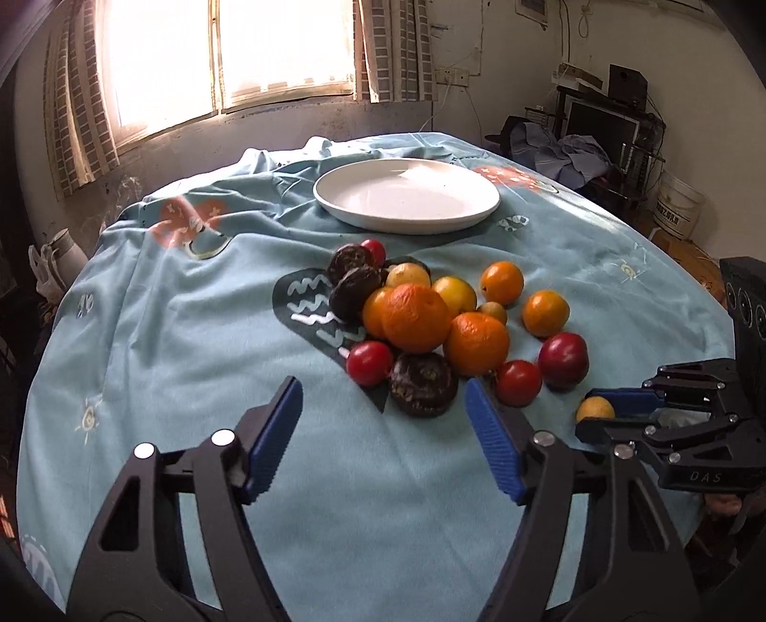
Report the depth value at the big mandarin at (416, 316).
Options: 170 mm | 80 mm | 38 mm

170 mm

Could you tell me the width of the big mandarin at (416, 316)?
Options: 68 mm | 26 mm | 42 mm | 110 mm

42 mm

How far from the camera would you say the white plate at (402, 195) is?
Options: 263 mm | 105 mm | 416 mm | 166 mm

416 mm

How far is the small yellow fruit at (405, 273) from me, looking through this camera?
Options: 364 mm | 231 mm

231 mm

